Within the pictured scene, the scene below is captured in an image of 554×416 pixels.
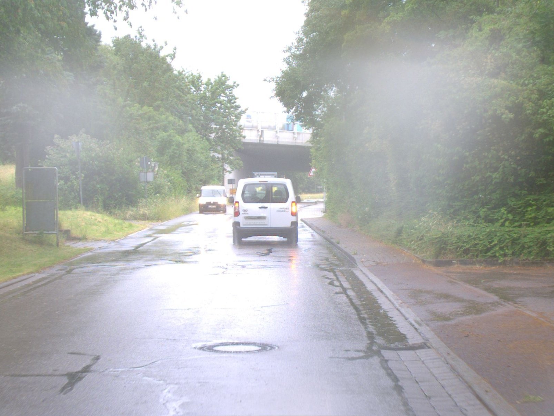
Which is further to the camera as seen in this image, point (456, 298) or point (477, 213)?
point (477, 213)

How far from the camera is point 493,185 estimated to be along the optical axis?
74.2 feet

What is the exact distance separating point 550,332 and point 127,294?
22.2ft

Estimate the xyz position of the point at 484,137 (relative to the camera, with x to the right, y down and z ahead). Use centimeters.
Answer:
(397, -133, 2273)

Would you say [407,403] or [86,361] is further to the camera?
[86,361]

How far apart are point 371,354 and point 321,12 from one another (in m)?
26.9

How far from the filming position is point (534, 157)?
2246 centimetres

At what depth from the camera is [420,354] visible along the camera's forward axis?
1086cm

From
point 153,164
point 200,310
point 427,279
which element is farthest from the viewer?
point 153,164

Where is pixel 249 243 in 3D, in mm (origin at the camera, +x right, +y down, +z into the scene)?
(-740, 936, 31586)

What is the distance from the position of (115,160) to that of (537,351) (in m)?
46.9

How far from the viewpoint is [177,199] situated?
61.9m

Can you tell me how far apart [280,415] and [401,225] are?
73.3 ft

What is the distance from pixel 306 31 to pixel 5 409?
2964 centimetres

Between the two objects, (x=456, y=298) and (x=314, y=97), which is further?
(x=314, y=97)

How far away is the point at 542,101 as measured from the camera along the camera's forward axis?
22.0 m

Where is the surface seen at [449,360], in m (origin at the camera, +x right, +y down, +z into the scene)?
(1.52, 1.34, 10.46)

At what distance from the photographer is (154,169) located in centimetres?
5895

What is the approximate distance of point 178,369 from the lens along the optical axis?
995cm

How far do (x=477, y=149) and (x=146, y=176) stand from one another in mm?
37130

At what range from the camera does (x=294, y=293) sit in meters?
17.1

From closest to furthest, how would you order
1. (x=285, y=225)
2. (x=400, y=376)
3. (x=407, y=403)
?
1. (x=407, y=403)
2. (x=400, y=376)
3. (x=285, y=225)

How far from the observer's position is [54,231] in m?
29.9
